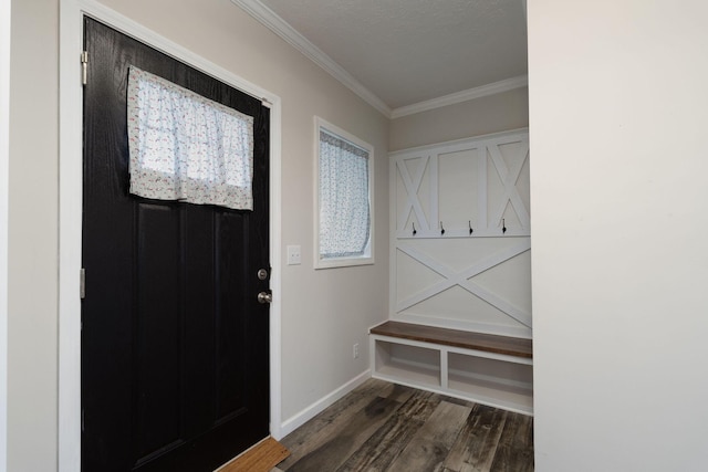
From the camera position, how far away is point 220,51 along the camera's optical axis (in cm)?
167

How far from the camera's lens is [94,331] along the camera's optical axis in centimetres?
121

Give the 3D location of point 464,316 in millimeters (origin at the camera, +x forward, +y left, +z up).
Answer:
(2912, -1018, -747)

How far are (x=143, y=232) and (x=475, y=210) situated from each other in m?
2.56

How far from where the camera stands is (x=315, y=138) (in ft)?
7.55

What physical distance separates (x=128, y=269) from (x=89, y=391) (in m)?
0.47

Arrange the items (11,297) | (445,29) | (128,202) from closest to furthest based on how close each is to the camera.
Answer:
(11,297)
(128,202)
(445,29)

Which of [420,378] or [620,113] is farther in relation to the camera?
[420,378]

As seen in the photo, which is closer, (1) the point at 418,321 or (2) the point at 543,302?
(2) the point at 543,302

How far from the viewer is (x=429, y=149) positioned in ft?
10.2

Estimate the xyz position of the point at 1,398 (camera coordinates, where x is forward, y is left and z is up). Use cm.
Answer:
(55, 61, -28)

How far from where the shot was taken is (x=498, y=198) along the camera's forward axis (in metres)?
2.80

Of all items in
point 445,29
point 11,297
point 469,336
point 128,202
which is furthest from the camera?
point 469,336

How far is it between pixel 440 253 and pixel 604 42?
6.85 ft

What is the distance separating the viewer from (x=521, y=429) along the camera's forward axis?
212 cm

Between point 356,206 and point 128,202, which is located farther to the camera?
point 356,206

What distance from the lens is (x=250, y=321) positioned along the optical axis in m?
1.81

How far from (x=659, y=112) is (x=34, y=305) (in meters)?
2.25

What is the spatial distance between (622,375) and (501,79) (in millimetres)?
2465

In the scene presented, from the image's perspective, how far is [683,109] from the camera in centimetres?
106

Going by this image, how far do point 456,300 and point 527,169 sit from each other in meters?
1.31

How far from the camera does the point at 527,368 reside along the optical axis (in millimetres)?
2605

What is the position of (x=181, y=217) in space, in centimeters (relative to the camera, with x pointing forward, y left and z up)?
(150, 82, 9)
